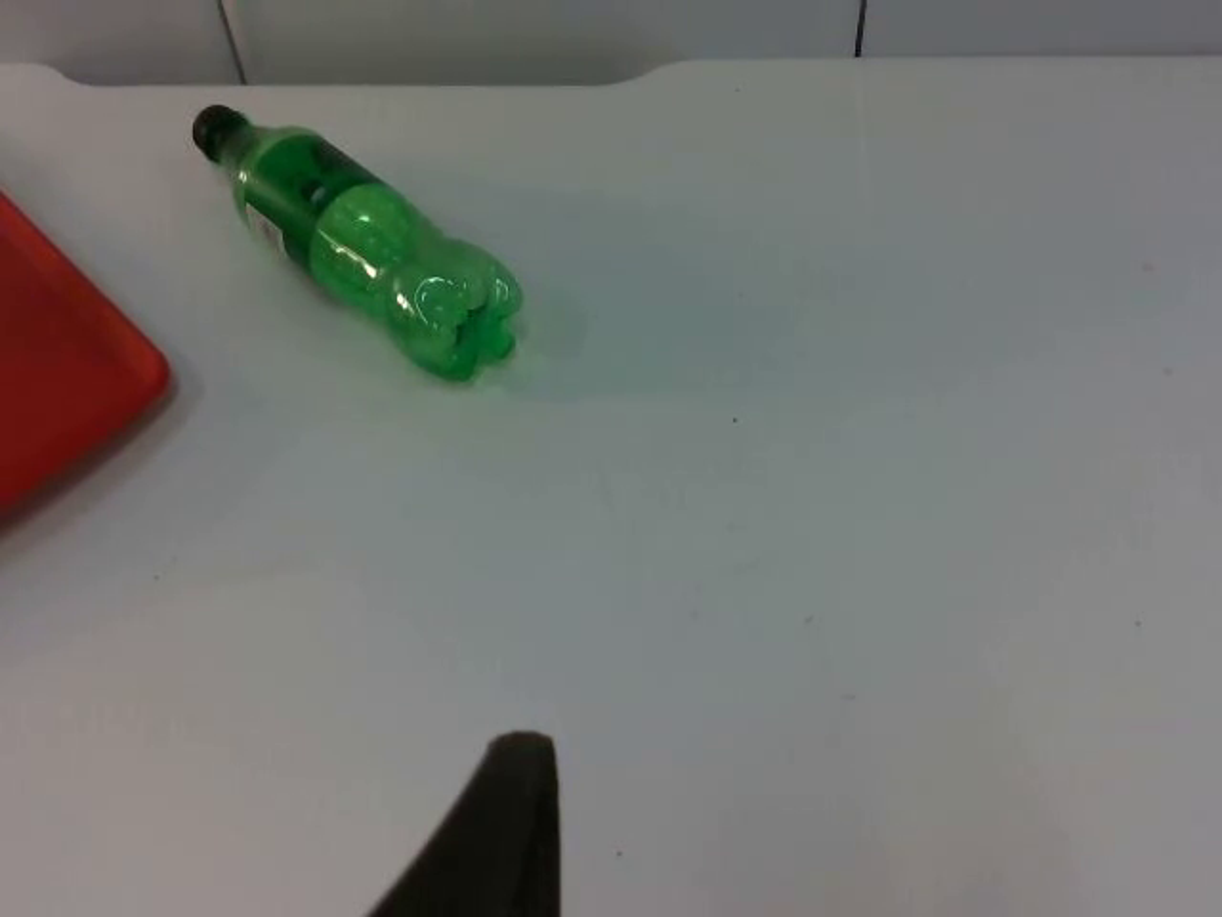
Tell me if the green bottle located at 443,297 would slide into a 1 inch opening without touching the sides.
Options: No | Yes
No

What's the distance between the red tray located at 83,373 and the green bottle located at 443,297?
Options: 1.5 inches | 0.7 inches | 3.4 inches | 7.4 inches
7.4 inches

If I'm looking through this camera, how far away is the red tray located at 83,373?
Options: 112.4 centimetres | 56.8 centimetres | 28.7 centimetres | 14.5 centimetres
56.8 centimetres

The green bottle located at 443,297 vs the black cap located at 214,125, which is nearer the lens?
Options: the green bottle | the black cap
the green bottle

